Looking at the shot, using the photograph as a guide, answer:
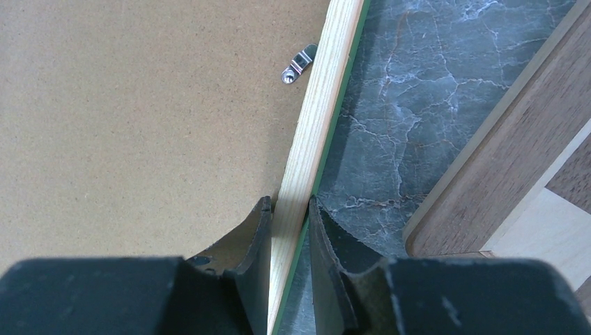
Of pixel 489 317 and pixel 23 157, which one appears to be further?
pixel 23 157

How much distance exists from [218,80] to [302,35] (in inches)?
1.96

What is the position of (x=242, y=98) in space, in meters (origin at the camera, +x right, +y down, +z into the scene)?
(-0.027, -0.036, 0.156)

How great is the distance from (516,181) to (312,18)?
11.3 cm

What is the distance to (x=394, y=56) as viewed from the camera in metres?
0.147

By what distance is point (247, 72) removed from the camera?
0.156m

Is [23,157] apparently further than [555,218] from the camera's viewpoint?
Yes

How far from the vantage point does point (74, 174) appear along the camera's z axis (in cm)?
18.8

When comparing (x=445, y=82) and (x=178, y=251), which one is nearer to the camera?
(x=445, y=82)

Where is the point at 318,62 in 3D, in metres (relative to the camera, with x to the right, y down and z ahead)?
(0.011, -0.046, 0.129)

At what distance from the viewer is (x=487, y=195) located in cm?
11.6

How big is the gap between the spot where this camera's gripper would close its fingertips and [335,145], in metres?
0.038

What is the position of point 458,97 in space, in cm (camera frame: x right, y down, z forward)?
(7.7, -3.4, 14.0)

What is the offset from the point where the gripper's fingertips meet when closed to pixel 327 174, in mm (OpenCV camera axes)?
(19, -14, 8)

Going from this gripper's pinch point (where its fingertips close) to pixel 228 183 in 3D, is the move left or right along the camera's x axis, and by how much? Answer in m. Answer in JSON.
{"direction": "left", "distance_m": 0.033}

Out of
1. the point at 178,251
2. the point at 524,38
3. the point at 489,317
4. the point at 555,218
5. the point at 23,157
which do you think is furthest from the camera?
the point at 23,157

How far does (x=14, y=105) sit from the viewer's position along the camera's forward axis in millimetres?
200

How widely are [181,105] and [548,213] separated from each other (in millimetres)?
175

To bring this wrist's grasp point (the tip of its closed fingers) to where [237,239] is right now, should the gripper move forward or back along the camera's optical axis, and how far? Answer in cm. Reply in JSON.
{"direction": "back", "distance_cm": 5.9}

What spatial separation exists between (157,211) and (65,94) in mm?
99

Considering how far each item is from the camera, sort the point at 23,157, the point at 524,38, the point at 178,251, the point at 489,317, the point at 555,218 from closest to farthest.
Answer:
the point at 489,317 < the point at 555,218 < the point at 524,38 < the point at 178,251 < the point at 23,157

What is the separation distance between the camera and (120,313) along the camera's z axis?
30 mm

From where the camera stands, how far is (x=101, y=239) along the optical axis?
18.5 centimetres

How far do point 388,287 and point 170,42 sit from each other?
178 mm

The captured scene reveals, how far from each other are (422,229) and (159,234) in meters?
0.140

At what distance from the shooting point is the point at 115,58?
7.00 inches

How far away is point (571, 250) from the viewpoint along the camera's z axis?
0.362 ft
